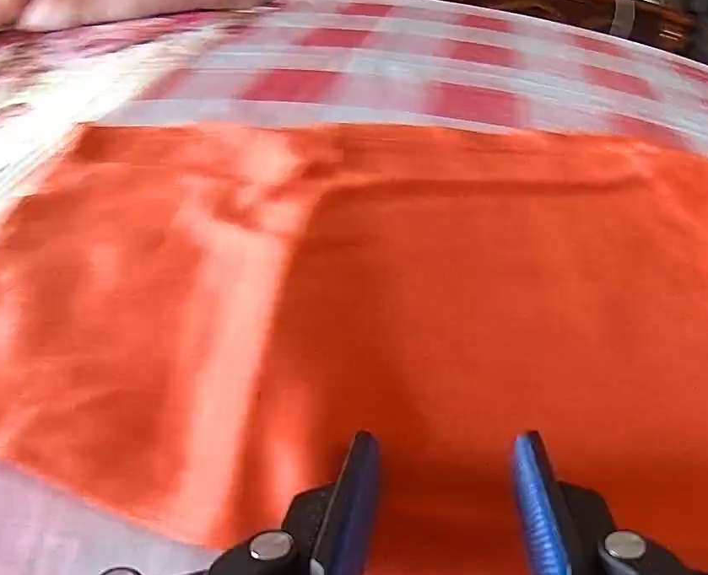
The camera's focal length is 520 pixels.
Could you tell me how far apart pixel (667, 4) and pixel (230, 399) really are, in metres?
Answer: They're about 1.294 m apart.
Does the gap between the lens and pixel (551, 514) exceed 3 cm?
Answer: Yes
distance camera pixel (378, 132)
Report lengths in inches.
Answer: 9.4 in, roughly.
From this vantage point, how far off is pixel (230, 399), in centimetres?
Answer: It's roughly 14.2 cm from the lens.
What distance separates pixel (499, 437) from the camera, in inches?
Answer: It's roughly 5.2 in from the lens.
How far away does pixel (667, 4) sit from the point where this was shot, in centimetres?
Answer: Close to 92.7 cm.
